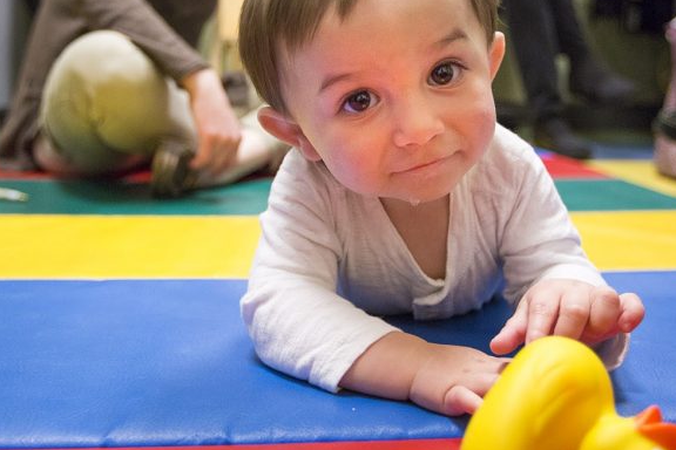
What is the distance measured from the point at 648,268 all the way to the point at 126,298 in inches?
23.1

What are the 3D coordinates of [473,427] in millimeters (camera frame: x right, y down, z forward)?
(67, 100, 394)

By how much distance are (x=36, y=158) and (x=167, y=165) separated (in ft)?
1.47

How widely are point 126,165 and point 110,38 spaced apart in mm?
372

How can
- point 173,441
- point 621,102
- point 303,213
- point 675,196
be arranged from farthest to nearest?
point 621,102
point 675,196
point 303,213
point 173,441

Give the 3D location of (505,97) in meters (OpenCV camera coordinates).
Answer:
(0.64, -0.49, 2.95)

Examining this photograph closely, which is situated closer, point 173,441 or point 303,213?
point 173,441

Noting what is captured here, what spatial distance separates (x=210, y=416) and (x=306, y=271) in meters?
0.14

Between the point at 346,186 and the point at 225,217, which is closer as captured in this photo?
the point at 346,186

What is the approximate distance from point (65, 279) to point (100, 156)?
2.25 feet

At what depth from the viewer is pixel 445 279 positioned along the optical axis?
0.64 m

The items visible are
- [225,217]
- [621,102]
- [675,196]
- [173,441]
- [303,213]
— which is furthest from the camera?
[621,102]

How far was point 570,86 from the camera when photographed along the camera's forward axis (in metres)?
2.33

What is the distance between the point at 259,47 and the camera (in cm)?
54

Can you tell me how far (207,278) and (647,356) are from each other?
0.45m

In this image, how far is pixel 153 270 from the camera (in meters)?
0.88

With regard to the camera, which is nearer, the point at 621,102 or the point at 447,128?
the point at 447,128

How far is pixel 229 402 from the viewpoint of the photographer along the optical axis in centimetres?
52

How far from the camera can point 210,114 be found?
123 centimetres

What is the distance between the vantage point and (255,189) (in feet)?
4.88

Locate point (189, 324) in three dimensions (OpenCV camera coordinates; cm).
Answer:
(-13, 9, 69)

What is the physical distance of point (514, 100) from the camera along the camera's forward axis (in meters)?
2.97

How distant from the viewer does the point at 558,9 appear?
2.30 meters
